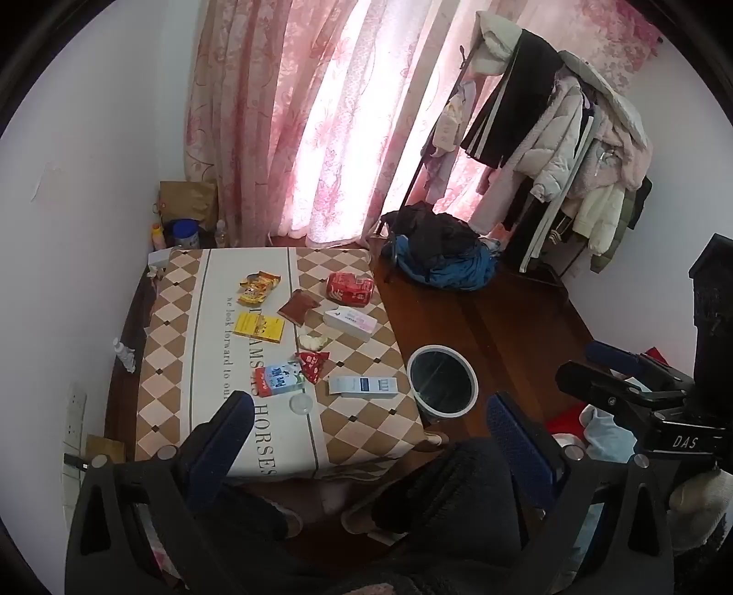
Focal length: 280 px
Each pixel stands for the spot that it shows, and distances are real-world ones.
A straight line from the spot at (553, 378) to the spot at (542, 418) would be 12 inches long.
The direct distance between the spot at (223, 289) and the spot at (345, 284) works out to 12 inches.
The z-distance from the camera to the spot at (553, 378) is 52 inches.
The z-distance from the camera to the spot at (223, 289) is 24 inches.
Seen from the camera, the spot at (345, 284) lies at a depth of 26 inches.
From where the picture was taken, the spot at (227, 225) is about 45 inches away.
